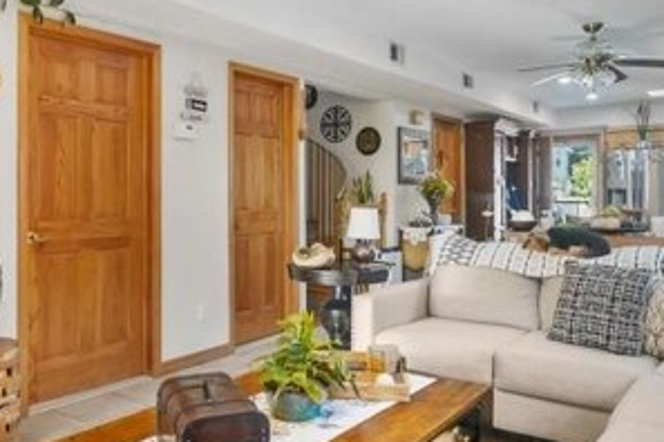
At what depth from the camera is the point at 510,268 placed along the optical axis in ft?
11.8

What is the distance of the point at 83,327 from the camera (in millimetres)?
3765

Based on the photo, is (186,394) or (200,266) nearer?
(186,394)

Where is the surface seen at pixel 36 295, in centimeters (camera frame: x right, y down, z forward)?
(-160, 39, 348)

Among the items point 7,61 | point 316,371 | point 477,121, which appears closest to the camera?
point 316,371

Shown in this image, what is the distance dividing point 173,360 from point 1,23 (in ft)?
7.50

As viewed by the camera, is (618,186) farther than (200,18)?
Yes

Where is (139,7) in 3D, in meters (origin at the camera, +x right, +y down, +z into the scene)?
(-1.07, -1.18, 3.41)

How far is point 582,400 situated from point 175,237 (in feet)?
8.26

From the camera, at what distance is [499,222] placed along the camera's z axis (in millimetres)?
9177

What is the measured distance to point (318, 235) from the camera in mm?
7348

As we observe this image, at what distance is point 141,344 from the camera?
410 cm

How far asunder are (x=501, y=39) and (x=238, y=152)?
262cm

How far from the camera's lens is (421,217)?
7108mm

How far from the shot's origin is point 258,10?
3.86 meters

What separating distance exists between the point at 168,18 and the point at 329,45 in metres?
1.37

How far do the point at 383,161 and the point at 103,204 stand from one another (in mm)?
3673

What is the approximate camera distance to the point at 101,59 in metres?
3.74

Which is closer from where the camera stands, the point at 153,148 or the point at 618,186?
the point at 153,148

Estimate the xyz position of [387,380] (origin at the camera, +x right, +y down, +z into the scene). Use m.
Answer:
(0.18, 0.53, 2.30)

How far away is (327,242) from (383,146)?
123cm

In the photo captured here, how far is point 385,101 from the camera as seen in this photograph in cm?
683

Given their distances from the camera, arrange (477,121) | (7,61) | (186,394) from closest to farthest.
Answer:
(186,394), (7,61), (477,121)
